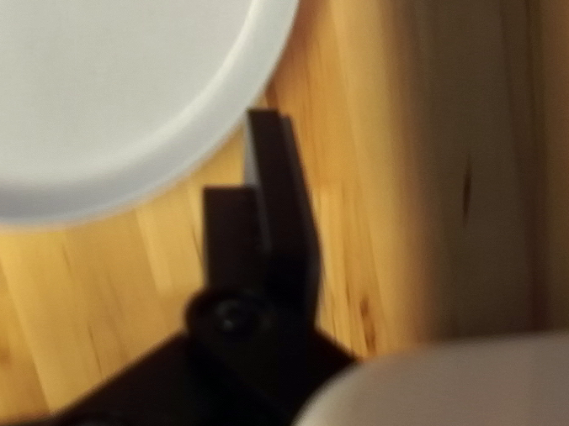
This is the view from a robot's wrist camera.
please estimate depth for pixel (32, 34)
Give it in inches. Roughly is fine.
approximately 15 in
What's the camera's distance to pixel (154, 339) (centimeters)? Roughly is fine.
approximately 45 cm
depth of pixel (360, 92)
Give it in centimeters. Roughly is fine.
approximately 40 cm
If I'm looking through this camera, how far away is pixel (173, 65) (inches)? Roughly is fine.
approximately 15 in
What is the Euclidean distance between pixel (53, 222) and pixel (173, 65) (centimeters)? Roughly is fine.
approximately 9 cm
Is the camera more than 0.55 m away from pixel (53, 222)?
no
